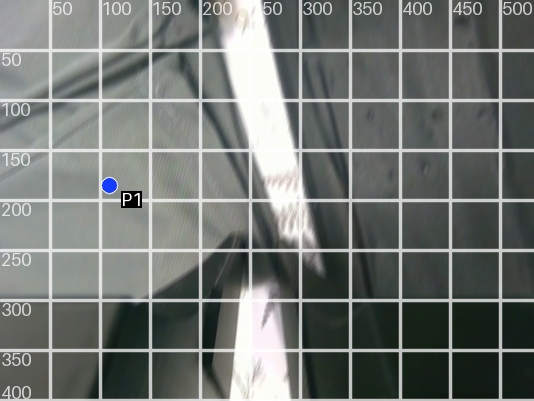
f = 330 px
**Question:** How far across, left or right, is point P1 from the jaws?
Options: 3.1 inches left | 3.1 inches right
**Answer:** 3.1 inches left

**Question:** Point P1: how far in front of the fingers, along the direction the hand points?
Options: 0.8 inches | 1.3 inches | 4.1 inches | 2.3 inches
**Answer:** 1.3 inches

